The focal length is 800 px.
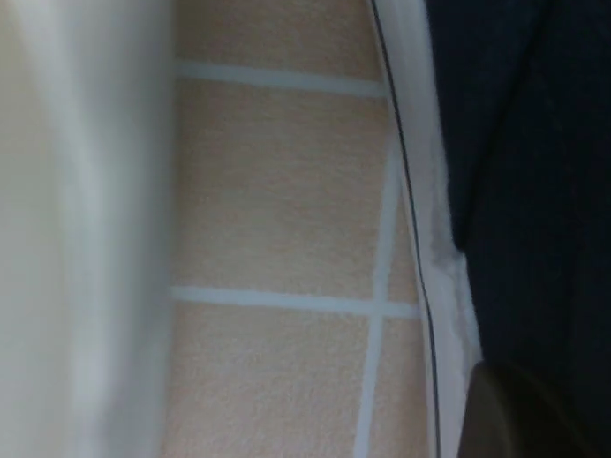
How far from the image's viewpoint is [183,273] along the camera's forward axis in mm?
147

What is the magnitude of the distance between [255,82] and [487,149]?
1.66 inches

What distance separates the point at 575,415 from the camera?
105 millimetres

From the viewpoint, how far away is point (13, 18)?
116 mm

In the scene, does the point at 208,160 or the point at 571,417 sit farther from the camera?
the point at 208,160

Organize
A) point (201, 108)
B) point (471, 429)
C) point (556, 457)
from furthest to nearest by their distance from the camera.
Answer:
point (201, 108) > point (471, 429) > point (556, 457)

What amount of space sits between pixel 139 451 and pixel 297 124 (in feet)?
0.21

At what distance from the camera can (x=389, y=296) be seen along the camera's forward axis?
0.515 feet

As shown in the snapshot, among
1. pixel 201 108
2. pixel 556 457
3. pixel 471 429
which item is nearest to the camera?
pixel 556 457

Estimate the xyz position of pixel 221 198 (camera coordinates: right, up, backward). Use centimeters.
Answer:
(-1.6, 0.6, -14.6)

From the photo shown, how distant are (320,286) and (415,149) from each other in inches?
1.23

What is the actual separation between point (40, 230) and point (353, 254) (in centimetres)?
6.0

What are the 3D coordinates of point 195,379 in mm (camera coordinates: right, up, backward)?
(-21, -29, -151)

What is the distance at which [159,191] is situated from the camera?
0.14 metres

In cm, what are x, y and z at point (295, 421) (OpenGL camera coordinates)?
(-0.2, -3.8, -15.7)

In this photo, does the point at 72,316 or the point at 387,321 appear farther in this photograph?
the point at 387,321

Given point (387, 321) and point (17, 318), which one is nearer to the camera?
point (17, 318)

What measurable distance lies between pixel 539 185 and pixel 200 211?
0.191 ft

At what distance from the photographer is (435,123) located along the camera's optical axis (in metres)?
0.15

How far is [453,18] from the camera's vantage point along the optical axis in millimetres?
131

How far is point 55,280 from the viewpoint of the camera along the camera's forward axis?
12.3cm

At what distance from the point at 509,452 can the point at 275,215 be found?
6.6 cm

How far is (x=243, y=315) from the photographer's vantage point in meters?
0.15
